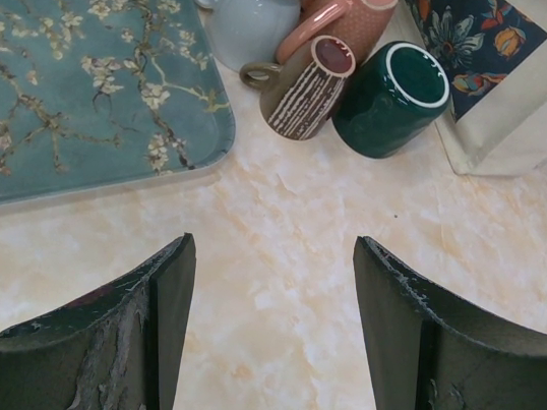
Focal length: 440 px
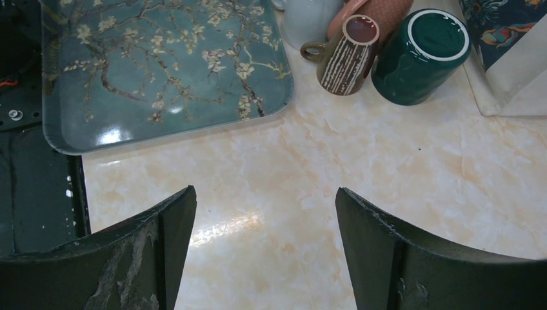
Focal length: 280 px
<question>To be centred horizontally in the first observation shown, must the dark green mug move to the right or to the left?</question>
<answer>left</answer>
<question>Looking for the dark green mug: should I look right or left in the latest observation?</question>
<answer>right</answer>
